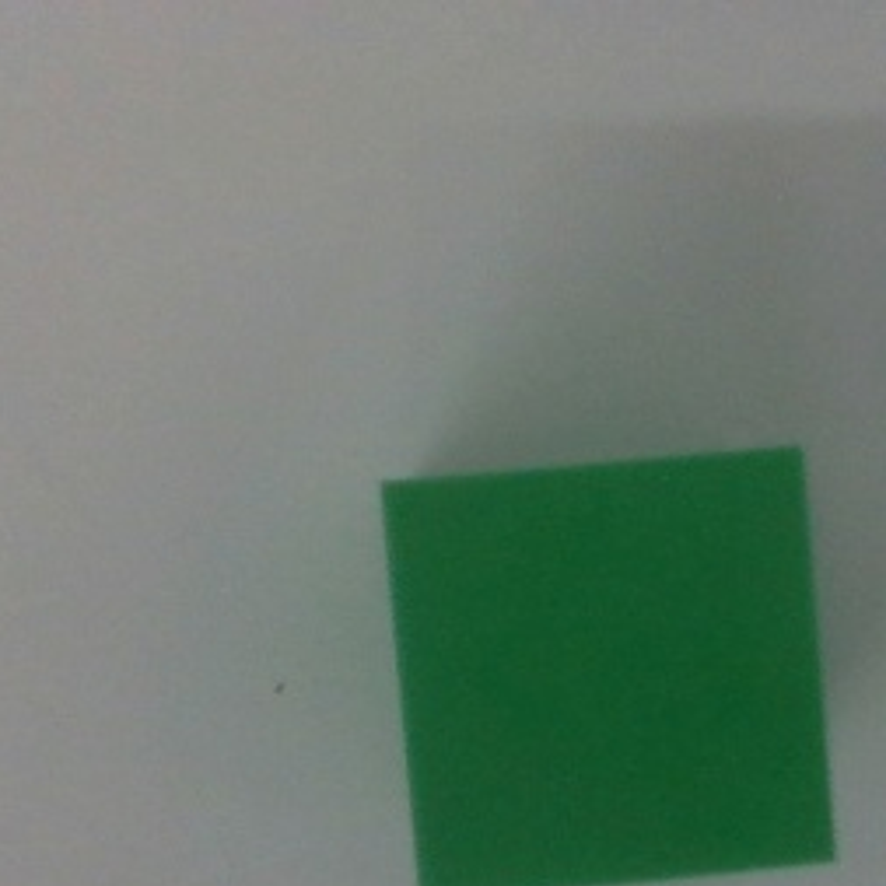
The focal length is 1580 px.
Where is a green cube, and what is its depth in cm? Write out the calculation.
Position in the image: (604, 579)
Edges: (591, 466), (631, 881)
Apparent span = sqrt((631 - 591)^2 + (881 - 466)^2) = 417 px
True span: about 4.7 cm
Depth = focal length * true span / apparent span = 1580 * 4.7 / 417 = 17.8 cm
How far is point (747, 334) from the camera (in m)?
0.23
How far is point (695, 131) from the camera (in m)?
0.23
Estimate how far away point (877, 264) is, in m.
0.23
